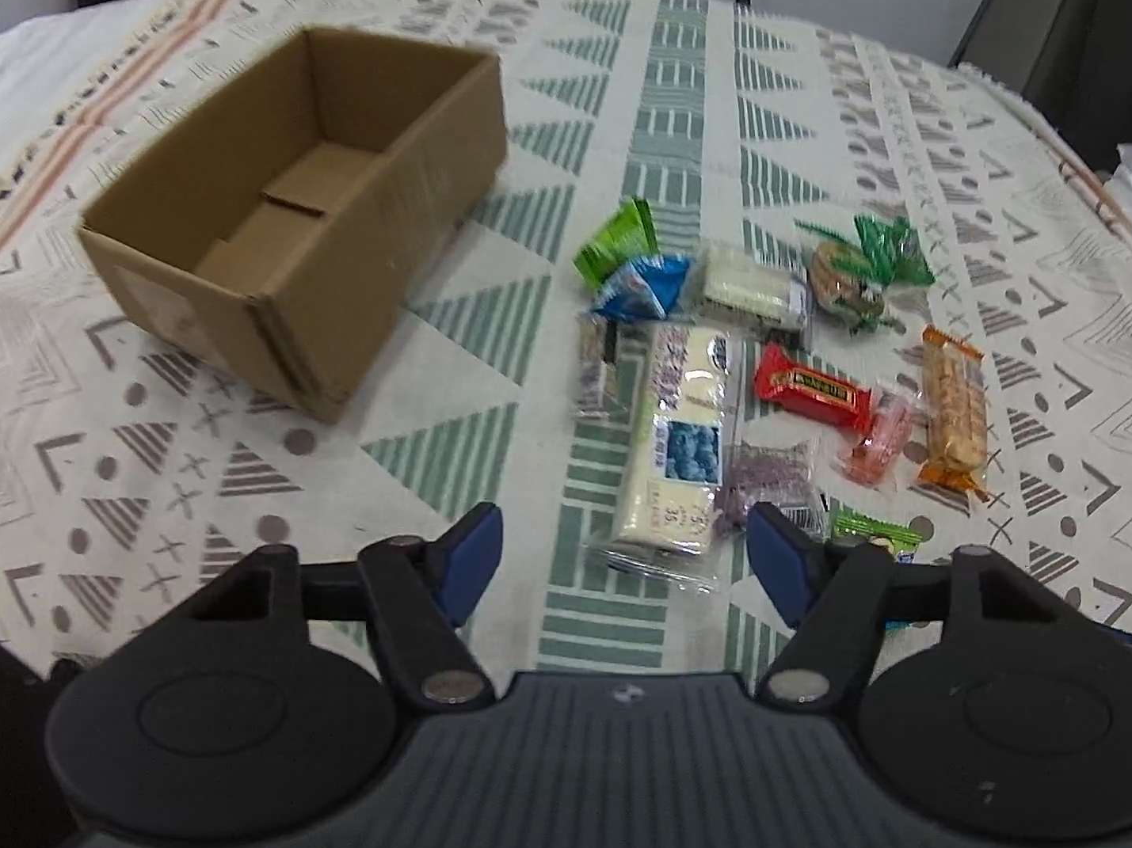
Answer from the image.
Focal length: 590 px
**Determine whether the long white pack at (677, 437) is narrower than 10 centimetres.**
yes

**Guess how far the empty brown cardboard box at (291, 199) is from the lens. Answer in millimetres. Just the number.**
319

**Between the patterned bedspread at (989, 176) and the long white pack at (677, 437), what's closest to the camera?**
long white pack

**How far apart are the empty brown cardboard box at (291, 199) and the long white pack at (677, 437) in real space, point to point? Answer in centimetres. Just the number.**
27.9

